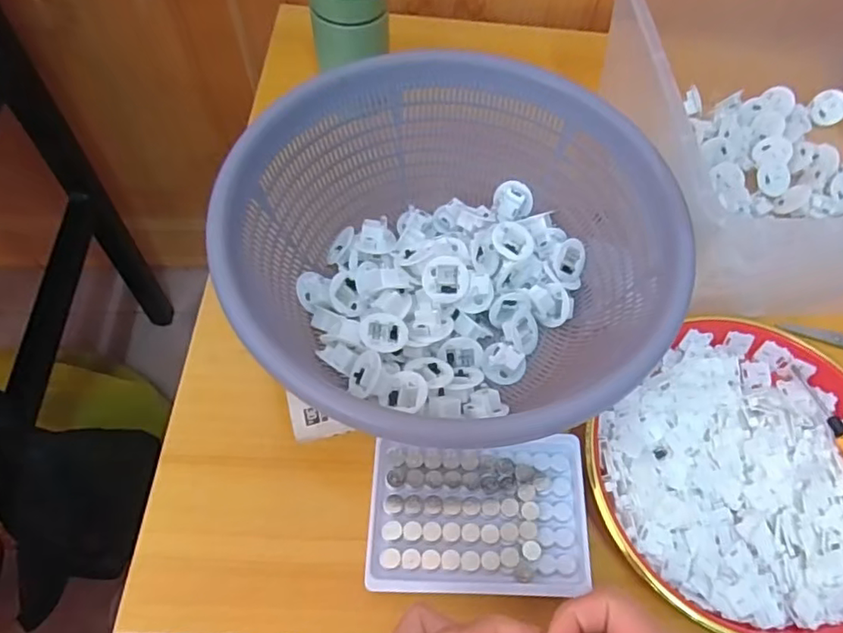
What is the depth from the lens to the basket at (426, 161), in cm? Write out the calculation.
Edges: (206, 250), (694, 250)
True size parallel to the image plane ≈ 33.7 cm
Apparent size = 694 − 206 = 488 px
Focal length ≈ 590 px
Depth = focal length × true size ÷ apparent size = 590 × 33.7 ÷ 488 = 40.7 cm
